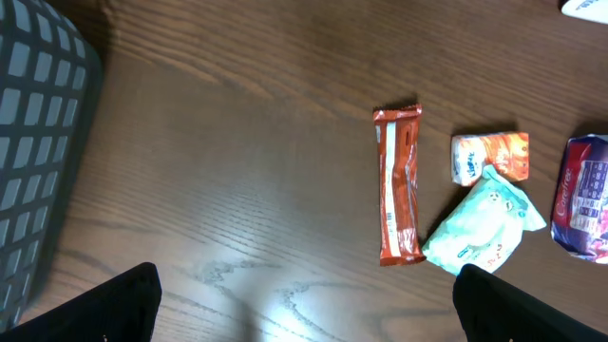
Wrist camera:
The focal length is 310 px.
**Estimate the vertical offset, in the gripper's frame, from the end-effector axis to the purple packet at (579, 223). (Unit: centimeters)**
11.8 cm down

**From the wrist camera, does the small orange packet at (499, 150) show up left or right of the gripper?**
Right

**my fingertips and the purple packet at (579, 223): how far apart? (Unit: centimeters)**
36.6 cm

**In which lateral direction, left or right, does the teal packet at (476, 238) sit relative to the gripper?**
Right

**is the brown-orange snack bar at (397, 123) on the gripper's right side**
Yes

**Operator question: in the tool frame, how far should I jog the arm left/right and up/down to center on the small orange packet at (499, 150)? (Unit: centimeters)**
20.6 cm right, 5.1 cm down

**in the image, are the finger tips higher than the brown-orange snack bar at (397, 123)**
No

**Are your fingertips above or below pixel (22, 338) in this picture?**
Above

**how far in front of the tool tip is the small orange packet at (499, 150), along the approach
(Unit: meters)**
0.233 m

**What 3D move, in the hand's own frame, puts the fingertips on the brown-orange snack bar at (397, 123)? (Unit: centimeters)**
10.0 cm right, 2.8 cm down, 25.5 cm forward

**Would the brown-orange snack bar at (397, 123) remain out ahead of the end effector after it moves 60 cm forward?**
No

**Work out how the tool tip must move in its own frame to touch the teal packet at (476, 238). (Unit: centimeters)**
18.2 cm right, 13.6 cm down, 19.2 cm forward

